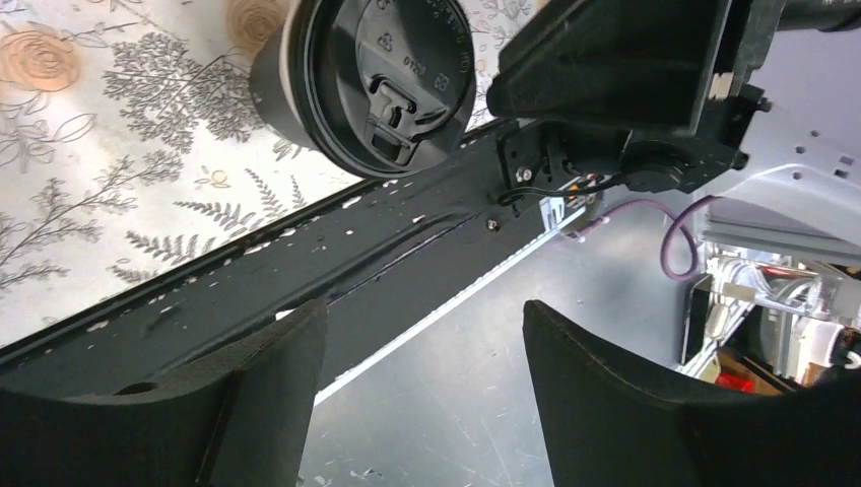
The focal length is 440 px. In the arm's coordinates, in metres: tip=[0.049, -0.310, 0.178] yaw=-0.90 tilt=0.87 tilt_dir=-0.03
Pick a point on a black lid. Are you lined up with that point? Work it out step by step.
Black lid: pixel (381, 55)
Where the gripper would land if lowered straight down: (267, 225)
Gap right in the image: about 0.012 m
Gap up in the image: about 0.085 m
Image right, in the arm's axes = (cos(yaw), sin(yaw)) = (cos(-0.90), sin(-0.90)) = (0.622, -0.783)
Image up, in the arm's axes = (-sin(yaw), cos(yaw)) = (0.783, 0.622)
Move = gap right * image right + gap up * image up = 0.012 * (0.622, -0.783) + 0.085 * (0.783, 0.622) = (0.074, 0.043) m
Target = tip + move = (0.049, -0.310) + (0.074, 0.043) = (0.123, -0.267) m
Distance to move = sqrt(0.074^2 + 0.043^2) = 0.086 m
Lined up (within 0.02 m)? 0.086 >= 0.02, so no
